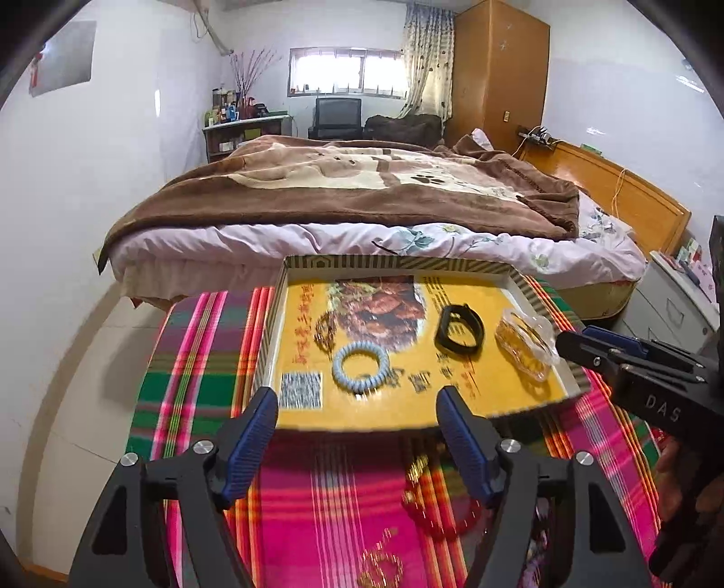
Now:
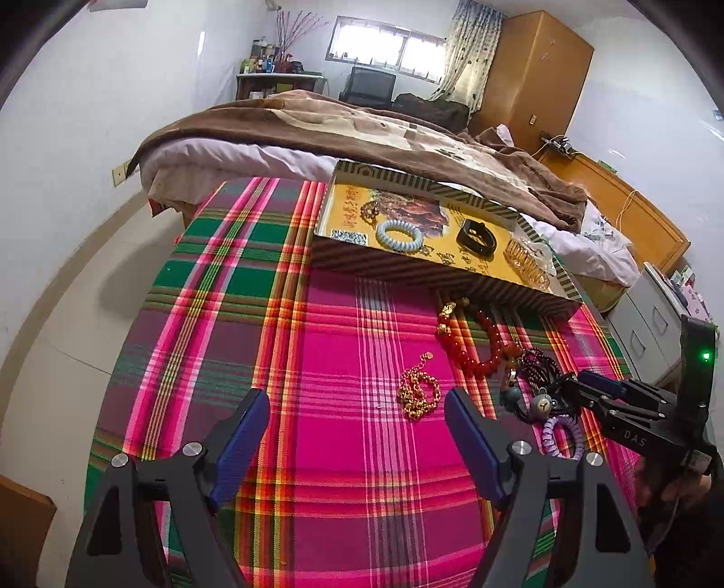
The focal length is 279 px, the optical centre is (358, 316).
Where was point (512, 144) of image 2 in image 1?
[490, 147]
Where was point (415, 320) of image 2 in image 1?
[379, 489]
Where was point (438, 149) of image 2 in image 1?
[414, 176]
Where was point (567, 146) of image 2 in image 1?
[546, 136]
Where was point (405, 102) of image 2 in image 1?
[375, 126]
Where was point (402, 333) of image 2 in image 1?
[363, 510]
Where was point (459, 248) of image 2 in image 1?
[437, 355]
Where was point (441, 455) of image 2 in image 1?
out of view
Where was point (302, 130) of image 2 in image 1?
[264, 192]
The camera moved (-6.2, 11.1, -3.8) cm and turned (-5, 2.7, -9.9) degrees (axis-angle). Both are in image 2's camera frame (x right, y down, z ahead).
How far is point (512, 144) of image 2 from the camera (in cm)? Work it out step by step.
In image 1: (490, 147)
Lens distortion: too large to triangulate
Estimated depth ~ 156.3 cm
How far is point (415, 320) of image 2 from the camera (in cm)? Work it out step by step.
In image 1: (379, 489)
Lens distortion: too large to triangulate
Estimated depth ~ 22.8 cm
